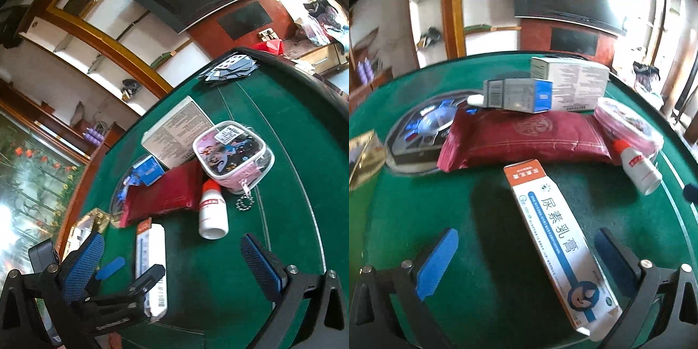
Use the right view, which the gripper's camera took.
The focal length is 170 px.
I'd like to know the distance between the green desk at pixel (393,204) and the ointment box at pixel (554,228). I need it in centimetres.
15.0 centimetres

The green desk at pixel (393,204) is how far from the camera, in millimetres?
124 millimetres

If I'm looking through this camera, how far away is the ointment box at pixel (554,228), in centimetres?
10.1 centimetres

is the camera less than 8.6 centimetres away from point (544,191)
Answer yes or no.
no

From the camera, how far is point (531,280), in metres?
0.095 metres

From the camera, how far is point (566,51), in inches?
49.3 inches

